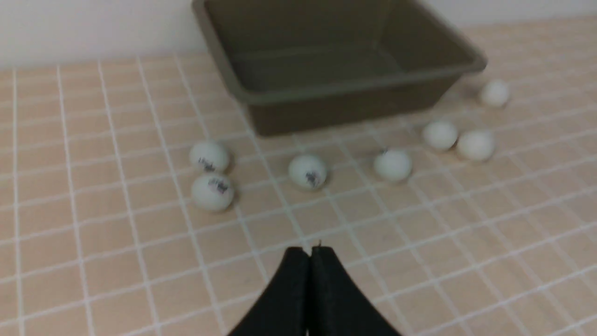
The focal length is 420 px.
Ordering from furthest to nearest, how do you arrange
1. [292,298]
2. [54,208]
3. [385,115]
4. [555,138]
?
[555,138], [385,115], [54,208], [292,298]

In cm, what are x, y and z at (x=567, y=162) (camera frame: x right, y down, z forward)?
(34.6, -1.5, 55.0)

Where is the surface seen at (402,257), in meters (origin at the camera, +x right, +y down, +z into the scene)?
(0.100, 0.082, 0.414)

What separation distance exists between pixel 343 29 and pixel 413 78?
205 mm

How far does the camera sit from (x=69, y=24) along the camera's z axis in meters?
0.50

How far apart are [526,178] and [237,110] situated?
14.50 inches

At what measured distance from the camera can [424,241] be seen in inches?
16.95

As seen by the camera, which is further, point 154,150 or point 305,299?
point 154,150

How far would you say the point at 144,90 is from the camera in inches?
21.45

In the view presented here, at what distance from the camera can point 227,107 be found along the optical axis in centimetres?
54.4

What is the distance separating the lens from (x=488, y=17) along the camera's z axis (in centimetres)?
72.3

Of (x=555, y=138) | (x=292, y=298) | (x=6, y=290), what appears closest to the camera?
(x=292, y=298)

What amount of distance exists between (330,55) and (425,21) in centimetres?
14.3

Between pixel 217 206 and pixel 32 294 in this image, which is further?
pixel 217 206

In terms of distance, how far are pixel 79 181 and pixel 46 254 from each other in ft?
0.29

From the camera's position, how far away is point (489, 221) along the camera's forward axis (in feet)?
1.51

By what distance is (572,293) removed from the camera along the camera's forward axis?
0.41 m

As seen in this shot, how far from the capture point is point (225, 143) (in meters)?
0.50

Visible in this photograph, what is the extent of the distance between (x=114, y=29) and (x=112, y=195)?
227 mm

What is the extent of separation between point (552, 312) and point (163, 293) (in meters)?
0.35

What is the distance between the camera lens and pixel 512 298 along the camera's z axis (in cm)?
39.7

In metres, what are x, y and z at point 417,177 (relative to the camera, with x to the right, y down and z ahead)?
(0.137, 0.004, 0.496)

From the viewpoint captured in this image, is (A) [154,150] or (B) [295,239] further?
(A) [154,150]
